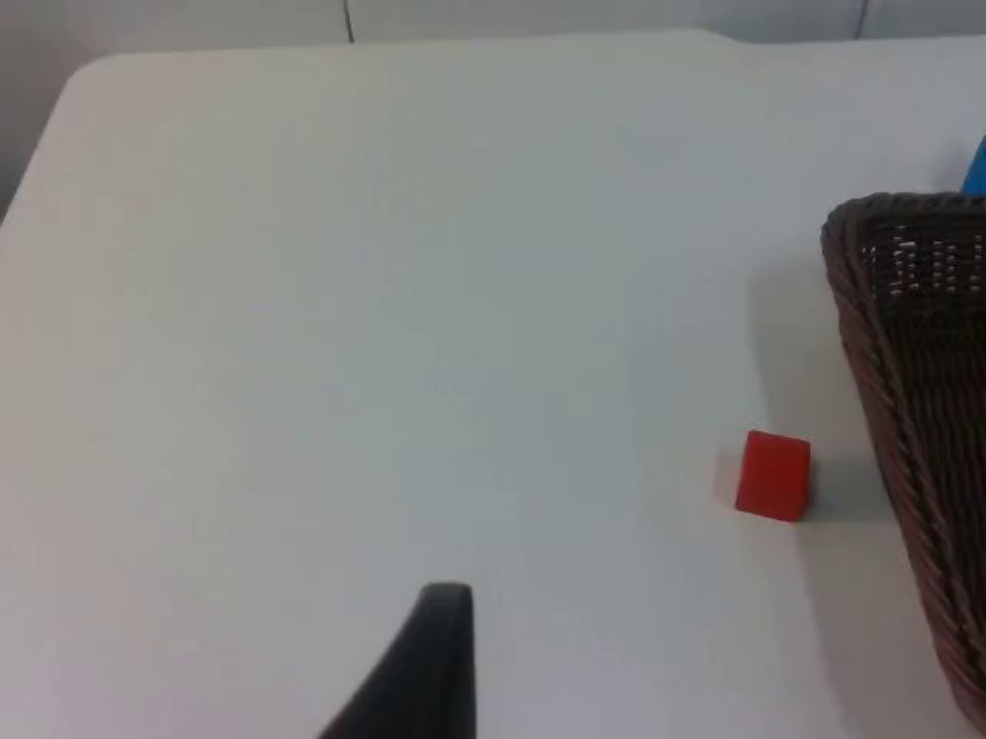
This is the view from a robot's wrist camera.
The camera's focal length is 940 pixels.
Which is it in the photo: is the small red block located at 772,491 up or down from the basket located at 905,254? down
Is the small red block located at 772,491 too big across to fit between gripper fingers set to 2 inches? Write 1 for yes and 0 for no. 0
